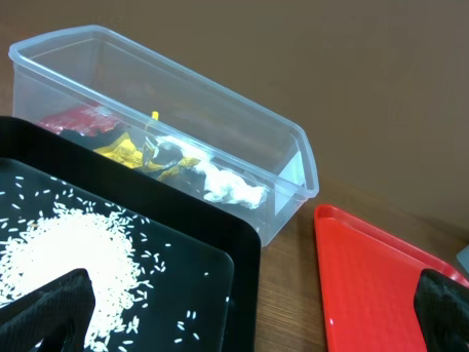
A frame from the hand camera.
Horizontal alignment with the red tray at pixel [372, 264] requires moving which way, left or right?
right
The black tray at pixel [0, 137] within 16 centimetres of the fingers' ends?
no
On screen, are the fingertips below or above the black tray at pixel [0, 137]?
below
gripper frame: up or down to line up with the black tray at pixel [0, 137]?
down
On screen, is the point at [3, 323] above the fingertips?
no
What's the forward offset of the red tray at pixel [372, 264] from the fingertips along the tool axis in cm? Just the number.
29.5
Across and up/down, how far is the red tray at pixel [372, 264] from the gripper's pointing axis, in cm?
16.3 to the right, 25.9 down
